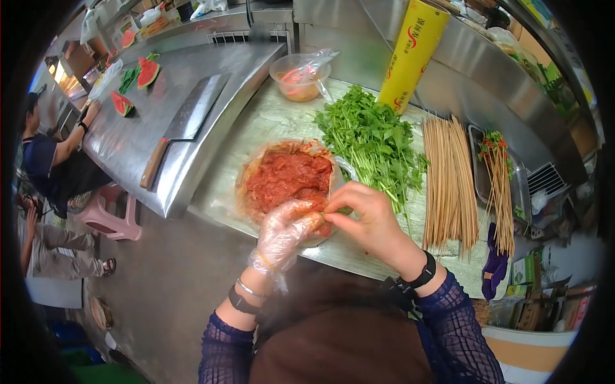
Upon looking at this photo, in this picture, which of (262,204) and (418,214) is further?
(418,214)

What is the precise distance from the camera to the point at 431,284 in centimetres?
23.8

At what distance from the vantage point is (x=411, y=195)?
43.8cm

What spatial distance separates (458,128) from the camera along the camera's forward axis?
0.480 meters

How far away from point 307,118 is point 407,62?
30.6 centimetres

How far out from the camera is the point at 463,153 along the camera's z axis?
45.3cm

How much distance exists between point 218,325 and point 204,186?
326 millimetres

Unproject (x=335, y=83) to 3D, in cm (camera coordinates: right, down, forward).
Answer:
(7.6, -35.6, 55.7)

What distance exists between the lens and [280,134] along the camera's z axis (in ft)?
1.603

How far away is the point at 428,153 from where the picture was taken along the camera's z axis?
0.470 m

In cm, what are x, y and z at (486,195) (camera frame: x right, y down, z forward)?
(57.3, 0.3, 45.0)

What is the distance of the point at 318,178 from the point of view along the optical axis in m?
0.377

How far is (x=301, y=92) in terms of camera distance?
49.0 cm

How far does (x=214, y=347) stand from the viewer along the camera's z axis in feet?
0.728

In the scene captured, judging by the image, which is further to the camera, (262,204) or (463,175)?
(463,175)

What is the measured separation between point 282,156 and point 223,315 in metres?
0.323

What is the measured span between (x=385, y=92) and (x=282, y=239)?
0.469 m

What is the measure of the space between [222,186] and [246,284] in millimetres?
263

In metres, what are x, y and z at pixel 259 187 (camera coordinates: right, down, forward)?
(-0.101, -0.014, 0.374)

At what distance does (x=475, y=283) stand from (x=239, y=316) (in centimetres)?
58.3
